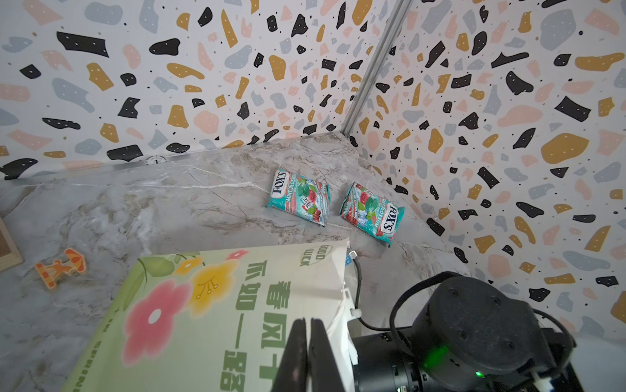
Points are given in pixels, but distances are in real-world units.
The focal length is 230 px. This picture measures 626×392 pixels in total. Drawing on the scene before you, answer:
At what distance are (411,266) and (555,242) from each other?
326 mm

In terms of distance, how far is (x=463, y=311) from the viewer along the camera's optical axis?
0.153 m

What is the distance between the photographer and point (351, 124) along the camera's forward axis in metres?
0.857

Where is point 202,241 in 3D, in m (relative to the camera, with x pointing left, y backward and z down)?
(0.204, -0.421, 0.079)

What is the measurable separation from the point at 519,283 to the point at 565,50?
1.614ft

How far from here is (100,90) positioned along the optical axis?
395 mm

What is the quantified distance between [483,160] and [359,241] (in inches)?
14.87

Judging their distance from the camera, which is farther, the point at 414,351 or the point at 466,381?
the point at 414,351

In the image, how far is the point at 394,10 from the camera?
25.30 inches

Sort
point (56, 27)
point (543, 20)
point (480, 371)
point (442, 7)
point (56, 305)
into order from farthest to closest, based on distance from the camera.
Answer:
1. point (442, 7)
2. point (543, 20)
3. point (56, 27)
4. point (56, 305)
5. point (480, 371)

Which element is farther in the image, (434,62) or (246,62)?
(434,62)

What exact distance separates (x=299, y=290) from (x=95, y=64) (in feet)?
1.552

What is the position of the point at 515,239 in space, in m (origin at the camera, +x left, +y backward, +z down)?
(-0.508, -0.575, 0.102)

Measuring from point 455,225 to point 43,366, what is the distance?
2.791ft

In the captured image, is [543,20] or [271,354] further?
[543,20]

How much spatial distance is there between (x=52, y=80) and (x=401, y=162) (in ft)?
2.614

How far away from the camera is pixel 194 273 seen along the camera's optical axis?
0.685ft

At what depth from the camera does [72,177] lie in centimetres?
41.6

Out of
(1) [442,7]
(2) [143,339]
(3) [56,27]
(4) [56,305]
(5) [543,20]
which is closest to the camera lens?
(2) [143,339]

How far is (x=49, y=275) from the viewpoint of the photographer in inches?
12.32

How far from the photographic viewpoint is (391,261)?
0.535m

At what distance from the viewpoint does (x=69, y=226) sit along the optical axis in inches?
14.38

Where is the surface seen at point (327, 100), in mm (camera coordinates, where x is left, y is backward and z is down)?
(-46, -734, -278)
